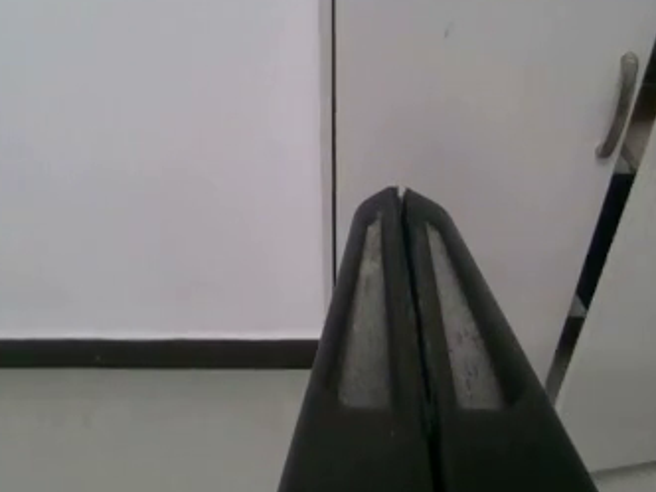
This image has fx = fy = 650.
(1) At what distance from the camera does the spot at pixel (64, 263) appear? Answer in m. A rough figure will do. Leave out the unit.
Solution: 0.93
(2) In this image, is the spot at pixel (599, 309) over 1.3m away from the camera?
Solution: No
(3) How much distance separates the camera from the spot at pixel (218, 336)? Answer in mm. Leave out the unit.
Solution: 1020
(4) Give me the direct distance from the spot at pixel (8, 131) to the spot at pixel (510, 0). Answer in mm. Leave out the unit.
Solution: 622
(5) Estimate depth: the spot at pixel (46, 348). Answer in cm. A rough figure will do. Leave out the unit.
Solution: 103
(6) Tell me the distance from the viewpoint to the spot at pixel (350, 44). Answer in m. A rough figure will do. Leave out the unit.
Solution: 0.43
